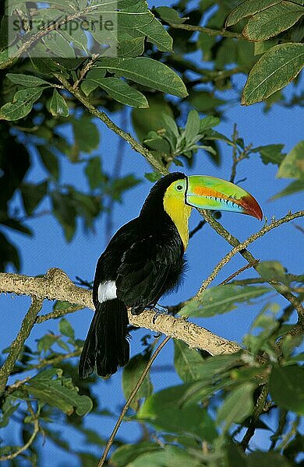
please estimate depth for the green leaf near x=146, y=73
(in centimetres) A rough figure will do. ~159 cm
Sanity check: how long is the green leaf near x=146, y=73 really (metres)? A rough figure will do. ~0.15 m
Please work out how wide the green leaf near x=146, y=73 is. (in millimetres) ~45 mm
